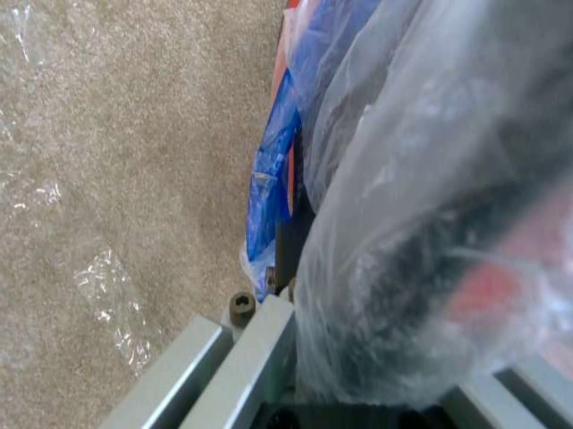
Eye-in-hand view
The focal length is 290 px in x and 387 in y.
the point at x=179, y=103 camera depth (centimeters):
29.4
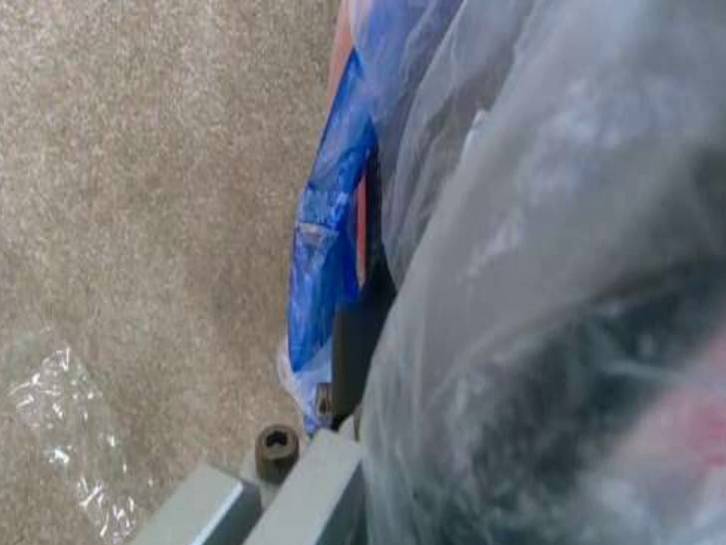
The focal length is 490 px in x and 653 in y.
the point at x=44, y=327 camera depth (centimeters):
27.7
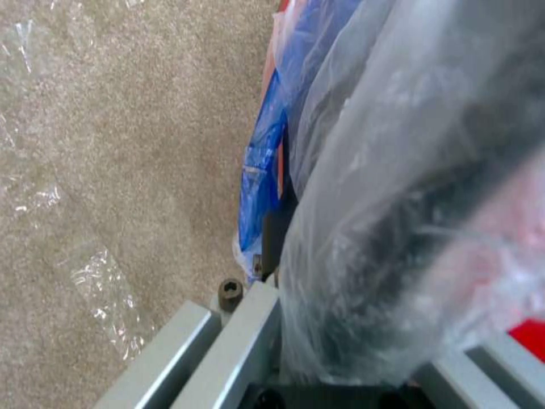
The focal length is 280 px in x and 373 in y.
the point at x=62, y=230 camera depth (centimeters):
27.3
